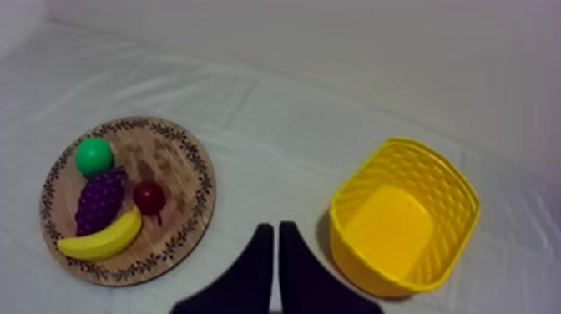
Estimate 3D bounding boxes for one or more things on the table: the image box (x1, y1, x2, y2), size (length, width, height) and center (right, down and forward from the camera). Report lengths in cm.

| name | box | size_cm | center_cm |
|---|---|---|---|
| yellow plastic basket | [330, 138, 479, 297] | [22.1, 18.6, 10.4] | [17.1, 9.4, 43.3] |

